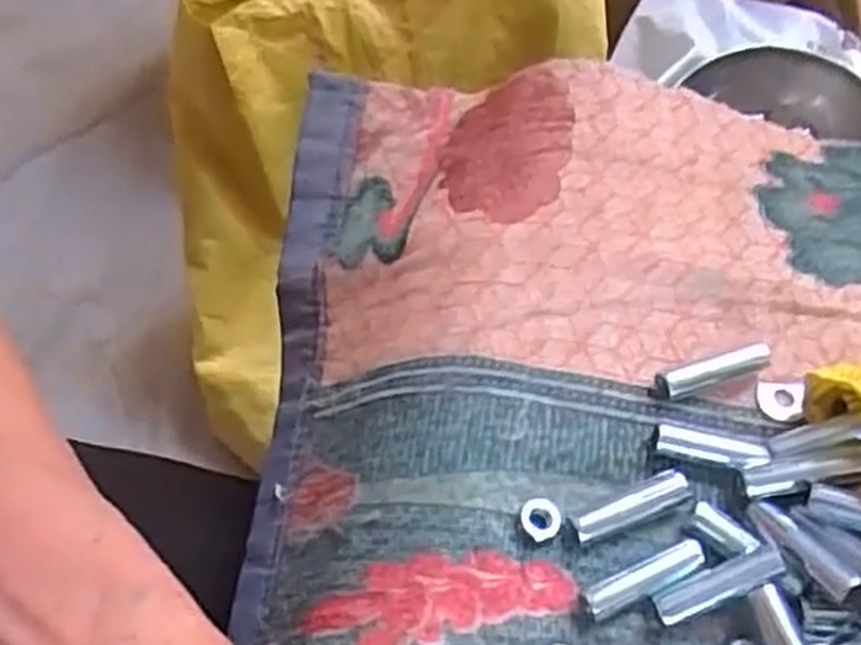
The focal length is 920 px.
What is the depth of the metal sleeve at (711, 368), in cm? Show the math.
Endpoints: (653, 390), (771, 354)
Physical span ≈ 4.5 cm
Apparent span = √((771 − 653)² + (390 − 354)²) = 123 px
Depth = focal length × physical span / apparent span = 920 × 4.5 / 123 = 33.7 cm
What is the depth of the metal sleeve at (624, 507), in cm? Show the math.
Endpoints: (576, 538), (687, 479)
Physical span ≈ 4.2 cm
Apparent span = √((687 − 576)² + (538 − 479)²) = 126 px
Depth = focal length × physical span / apparent span = 920 × 4.2 / 126 = 30.7 cm
